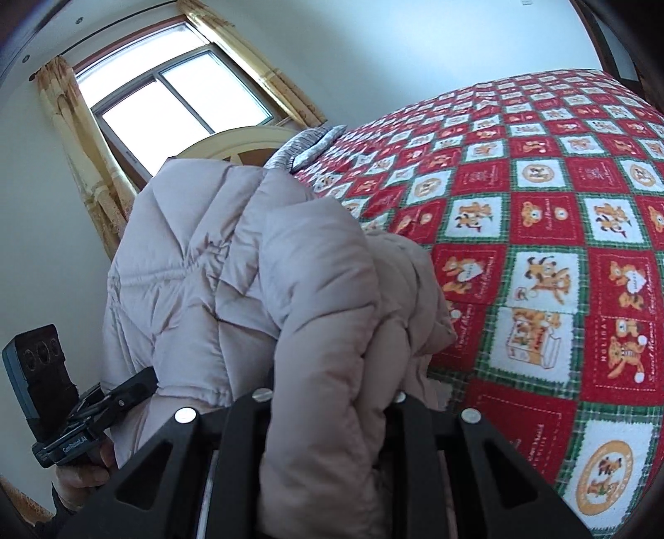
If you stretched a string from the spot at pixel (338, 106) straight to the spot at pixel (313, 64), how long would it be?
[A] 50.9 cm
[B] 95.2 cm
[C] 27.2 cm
[A] 50.9 cm
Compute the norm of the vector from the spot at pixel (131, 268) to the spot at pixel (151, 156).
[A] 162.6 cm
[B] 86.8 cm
[A] 162.6 cm
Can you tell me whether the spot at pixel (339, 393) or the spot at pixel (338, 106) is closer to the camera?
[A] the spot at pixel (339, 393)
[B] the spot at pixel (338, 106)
[A] the spot at pixel (339, 393)
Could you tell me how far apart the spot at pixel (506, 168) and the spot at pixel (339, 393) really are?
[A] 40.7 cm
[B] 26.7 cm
[A] 40.7 cm
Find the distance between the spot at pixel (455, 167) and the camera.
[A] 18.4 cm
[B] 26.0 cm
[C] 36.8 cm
[C] 36.8 cm
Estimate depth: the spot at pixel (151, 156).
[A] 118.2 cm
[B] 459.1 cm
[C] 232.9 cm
[A] 118.2 cm
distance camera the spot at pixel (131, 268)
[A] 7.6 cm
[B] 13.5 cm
[B] 13.5 cm
